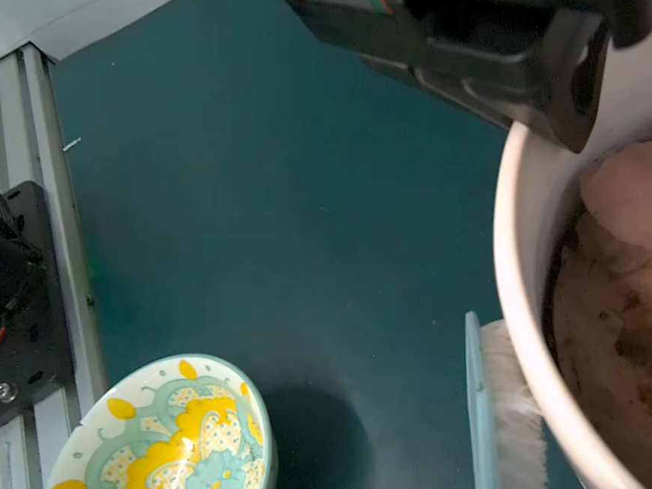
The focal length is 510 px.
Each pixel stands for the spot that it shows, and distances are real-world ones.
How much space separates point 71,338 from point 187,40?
29.6 centimetres

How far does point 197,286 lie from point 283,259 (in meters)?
0.067

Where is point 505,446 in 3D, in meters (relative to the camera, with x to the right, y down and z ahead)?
(0.036, 0.038, 0.095)

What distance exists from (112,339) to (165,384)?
0.119 meters

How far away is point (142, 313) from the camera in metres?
0.421

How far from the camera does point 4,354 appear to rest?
17.36 inches

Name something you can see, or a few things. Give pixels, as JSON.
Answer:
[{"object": "scrubbing brush", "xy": [509, 420]}]

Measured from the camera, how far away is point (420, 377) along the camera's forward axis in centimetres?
30.4

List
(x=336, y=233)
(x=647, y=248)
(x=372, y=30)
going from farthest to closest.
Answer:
1. (x=336, y=233)
2. (x=647, y=248)
3. (x=372, y=30)

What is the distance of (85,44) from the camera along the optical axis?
26.82 inches

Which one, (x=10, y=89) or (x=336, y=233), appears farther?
(x=10, y=89)

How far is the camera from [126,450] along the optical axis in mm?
324

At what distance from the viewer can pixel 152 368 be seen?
314 millimetres

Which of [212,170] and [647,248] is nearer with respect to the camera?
[647,248]

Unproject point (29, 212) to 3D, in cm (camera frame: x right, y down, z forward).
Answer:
(-23.1, -2.3, 51.4)

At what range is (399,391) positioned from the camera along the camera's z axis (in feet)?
1.005

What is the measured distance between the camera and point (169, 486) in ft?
1.059

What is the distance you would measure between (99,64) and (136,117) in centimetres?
10.4
